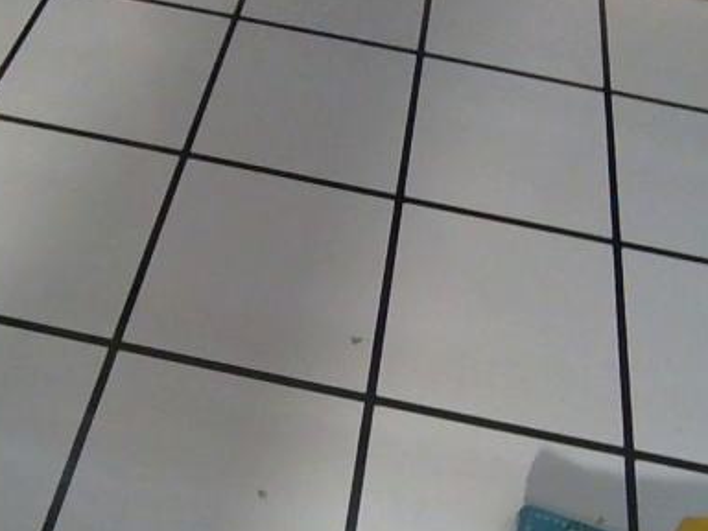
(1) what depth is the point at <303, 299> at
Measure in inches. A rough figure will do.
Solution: 12 in
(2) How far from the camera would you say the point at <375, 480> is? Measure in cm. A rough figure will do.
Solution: 26 cm
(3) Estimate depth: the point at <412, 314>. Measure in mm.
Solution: 300 mm
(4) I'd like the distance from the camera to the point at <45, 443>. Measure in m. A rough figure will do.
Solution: 0.25 m
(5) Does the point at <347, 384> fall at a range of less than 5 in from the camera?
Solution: no
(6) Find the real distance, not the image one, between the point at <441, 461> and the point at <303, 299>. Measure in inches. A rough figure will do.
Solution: 3 in
